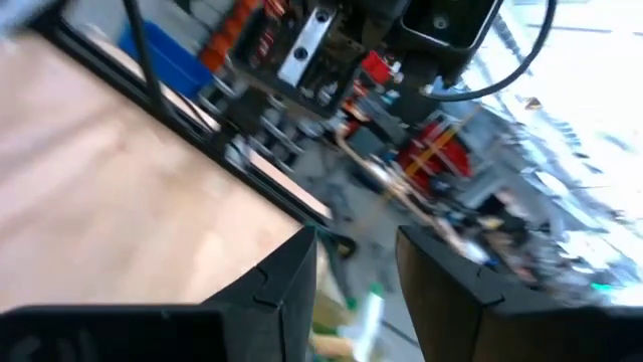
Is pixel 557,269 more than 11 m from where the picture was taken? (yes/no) no
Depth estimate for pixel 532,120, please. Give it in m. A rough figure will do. 4.8 m
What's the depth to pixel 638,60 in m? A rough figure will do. 4.0 m
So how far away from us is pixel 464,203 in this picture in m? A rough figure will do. 5.2 m
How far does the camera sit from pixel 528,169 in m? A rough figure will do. 5.0 m
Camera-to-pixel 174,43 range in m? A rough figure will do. 2.3 m
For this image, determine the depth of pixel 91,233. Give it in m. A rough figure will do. 0.4 m
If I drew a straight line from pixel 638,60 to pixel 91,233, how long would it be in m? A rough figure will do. 5.7 m
